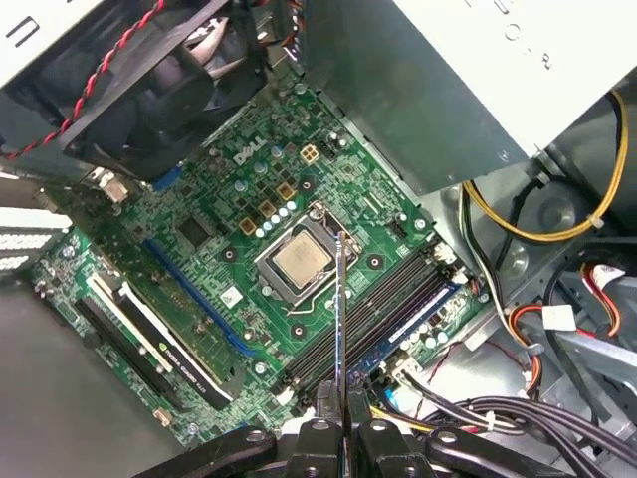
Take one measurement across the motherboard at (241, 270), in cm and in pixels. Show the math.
Physical span ~ 24.9 cm
Opposite edges: (92, 348), (398, 189)
Span in the image = sqrt((398 - 92)**2 + (348 - 189)**2) = 345 px
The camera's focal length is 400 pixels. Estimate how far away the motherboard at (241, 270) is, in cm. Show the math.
Distance = focal length * physical span / span in the image = 400 * 24.9 / 345 = 28.9 cm
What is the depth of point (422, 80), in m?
0.17
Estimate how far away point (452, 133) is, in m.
0.19
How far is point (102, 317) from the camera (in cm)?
27.8
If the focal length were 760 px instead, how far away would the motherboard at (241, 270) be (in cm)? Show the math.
Distance = focal length * physical span / span in the image = 760 * 24.9 / 345 = 54.9 cm
